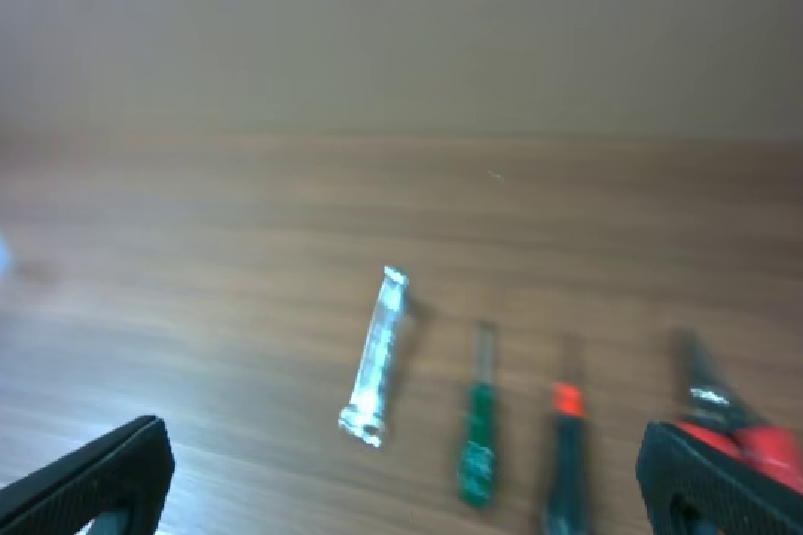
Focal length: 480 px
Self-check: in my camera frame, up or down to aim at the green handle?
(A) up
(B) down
B

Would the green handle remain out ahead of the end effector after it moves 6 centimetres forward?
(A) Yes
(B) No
A

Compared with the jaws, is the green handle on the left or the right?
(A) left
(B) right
B

